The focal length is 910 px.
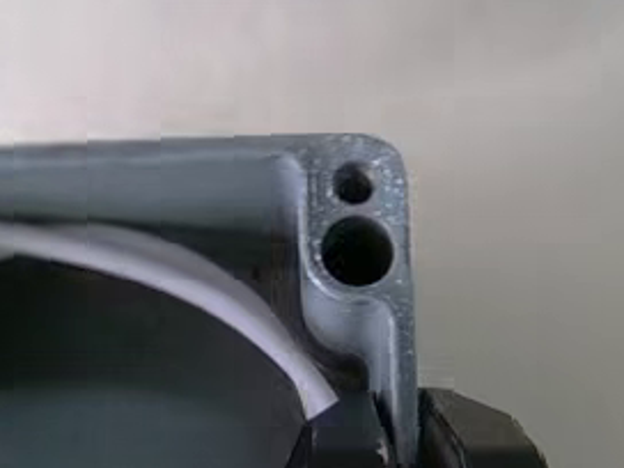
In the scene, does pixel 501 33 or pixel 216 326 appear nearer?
pixel 216 326

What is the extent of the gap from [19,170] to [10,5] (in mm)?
70

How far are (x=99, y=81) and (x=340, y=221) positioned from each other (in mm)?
72

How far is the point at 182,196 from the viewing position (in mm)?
96

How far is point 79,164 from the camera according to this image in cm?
8.8

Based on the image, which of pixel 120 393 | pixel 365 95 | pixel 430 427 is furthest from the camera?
pixel 365 95

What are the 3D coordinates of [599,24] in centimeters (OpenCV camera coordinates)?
(4.5, -3.3, 14.7)

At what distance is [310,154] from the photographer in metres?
0.088

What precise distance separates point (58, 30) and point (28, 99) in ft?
0.040

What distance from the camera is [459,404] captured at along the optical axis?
0.282 ft

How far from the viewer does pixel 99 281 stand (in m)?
0.119

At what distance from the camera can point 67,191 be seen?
3.71 inches

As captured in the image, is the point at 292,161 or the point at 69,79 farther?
the point at 69,79

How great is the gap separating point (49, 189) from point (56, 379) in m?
0.034

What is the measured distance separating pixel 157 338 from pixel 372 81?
0.181 feet

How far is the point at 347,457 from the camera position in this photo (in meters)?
0.076

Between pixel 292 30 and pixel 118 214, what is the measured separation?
2.29 inches

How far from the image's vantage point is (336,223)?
8.7 centimetres

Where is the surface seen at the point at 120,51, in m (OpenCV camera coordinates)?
(-0.030, -0.028, 0.147)

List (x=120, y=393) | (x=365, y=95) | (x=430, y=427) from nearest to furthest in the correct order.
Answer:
(x=430, y=427) → (x=120, y=393) → (x=365, y=95)

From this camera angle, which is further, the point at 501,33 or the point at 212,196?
the point at 501,33

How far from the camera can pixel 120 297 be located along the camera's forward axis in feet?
0.387

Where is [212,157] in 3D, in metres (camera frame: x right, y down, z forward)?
(-0.010, -0.007, 0.088)
